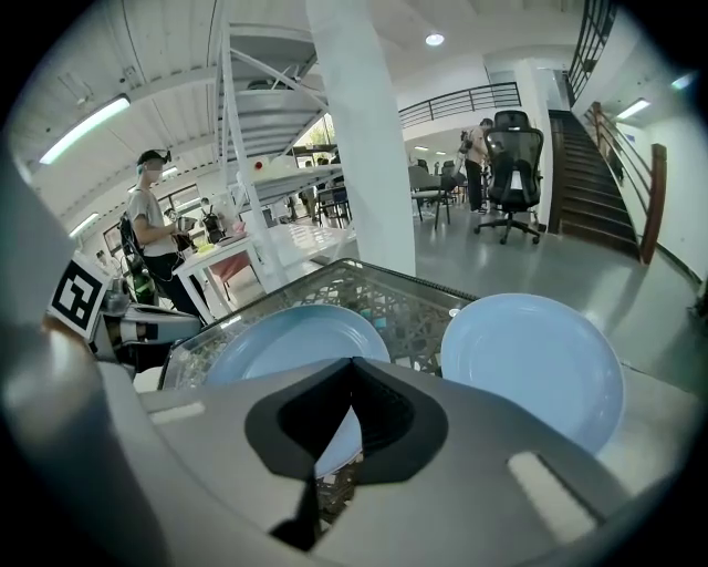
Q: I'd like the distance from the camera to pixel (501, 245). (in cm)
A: Around 122.8 cm.
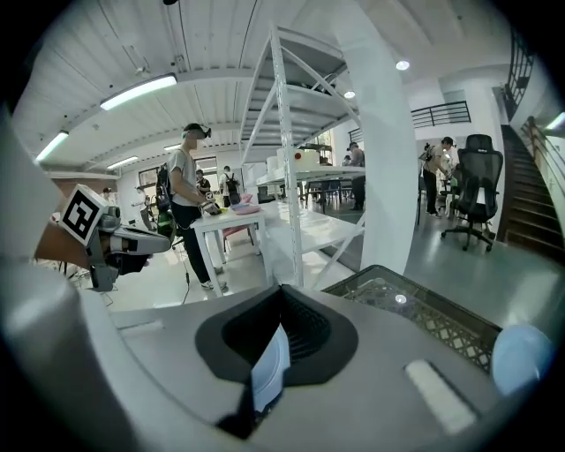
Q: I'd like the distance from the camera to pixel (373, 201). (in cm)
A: Around 63.1 cm.
